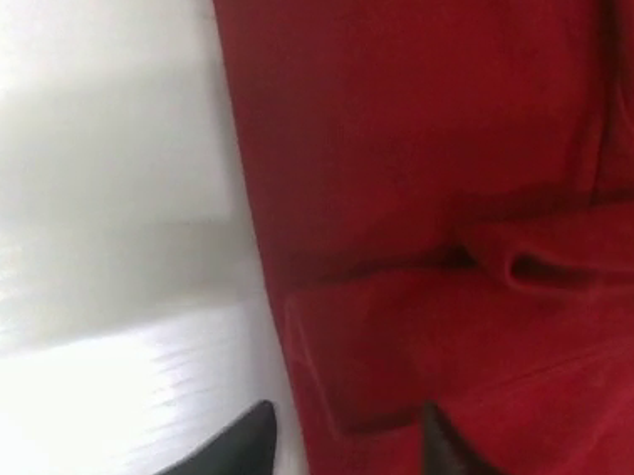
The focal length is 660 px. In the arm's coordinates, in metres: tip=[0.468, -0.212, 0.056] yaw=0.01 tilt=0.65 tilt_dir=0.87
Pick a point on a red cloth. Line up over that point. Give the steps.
Red cloth: at (462, 101)
Going straight down, the gripper lands at: (302, 367)
Gap right in the image ≈ 0.045 m
Gap up in the image ≈ 0.065 m
Image right, in the arm's axes = (cos(yaw), sin(yaw)) = (cos(0.01), sin(0.01)) = (1.000, 0.010)
Image up, in the arm's axes = (-sin(yaw), cos(yaw)) = (-0.010, 1.000)
Move = gap right × image right + gap up × image up = 0.045 × (1.000, 0.010) + 0.065 × (-0.010, 1.000) = (0.044, 0.065) m
Target = tip + move = (0.468, -0.212) + (0.044, 0.065) = (0.512, -0.147) m
Length of the move = √(0.044² + 0.065²) = 0.078 m
Lined up already (within 0.02 m)? 0.078 ≥ 0.02, so no
